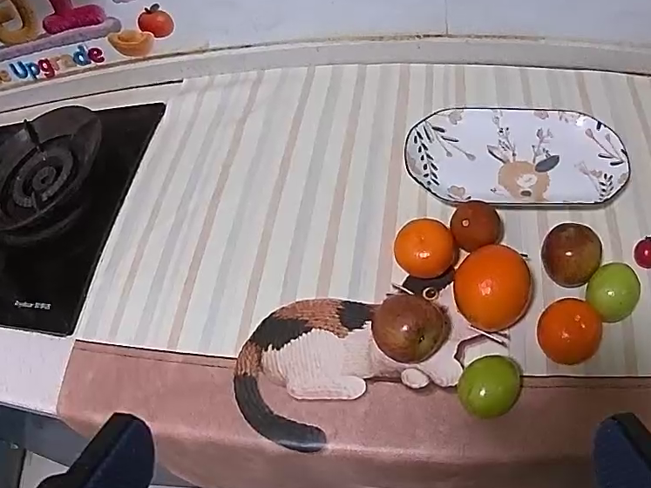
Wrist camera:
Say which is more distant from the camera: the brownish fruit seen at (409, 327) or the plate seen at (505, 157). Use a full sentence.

From the camera's viewpoint, the farther of the brownish fruit seen at (409, 327) and the plate seen at (505, 157) is the plate.

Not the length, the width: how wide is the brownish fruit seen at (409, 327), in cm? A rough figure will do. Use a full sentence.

The width across the brownish fruit seen at (409, 327) works out to 7 centimeters.

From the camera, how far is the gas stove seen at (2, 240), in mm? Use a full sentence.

In camera coordinates, the gas stove seen at (2, 240) has a depth of 661 millimeters.

